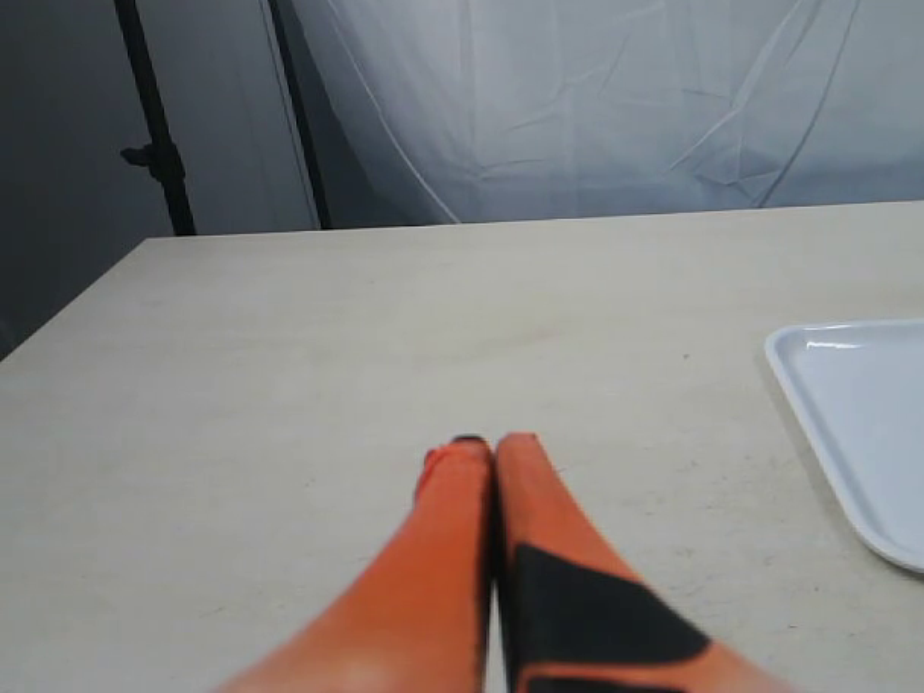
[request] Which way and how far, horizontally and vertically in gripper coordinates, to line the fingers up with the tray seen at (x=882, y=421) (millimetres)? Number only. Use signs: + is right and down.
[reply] [224, 146]
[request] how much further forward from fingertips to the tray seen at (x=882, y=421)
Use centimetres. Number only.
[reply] 27.5
